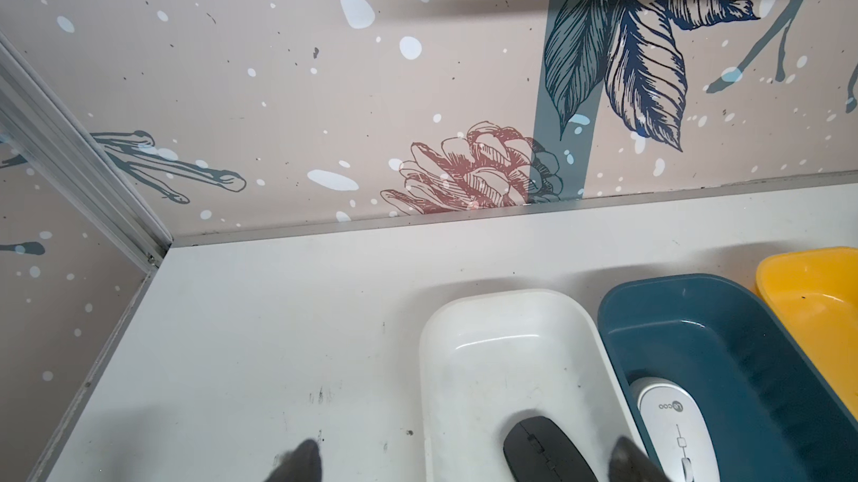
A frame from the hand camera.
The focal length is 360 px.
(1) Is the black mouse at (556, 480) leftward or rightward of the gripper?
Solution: Right.
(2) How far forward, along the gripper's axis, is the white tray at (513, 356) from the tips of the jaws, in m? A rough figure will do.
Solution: 0.23 m.
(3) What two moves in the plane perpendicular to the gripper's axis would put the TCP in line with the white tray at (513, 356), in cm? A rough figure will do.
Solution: 5 cm right / 18 cm down.
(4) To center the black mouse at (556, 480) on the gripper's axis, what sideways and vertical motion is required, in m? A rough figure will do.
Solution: 0.07 m right / 0.19 m down.
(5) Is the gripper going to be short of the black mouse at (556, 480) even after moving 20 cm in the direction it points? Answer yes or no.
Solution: No.
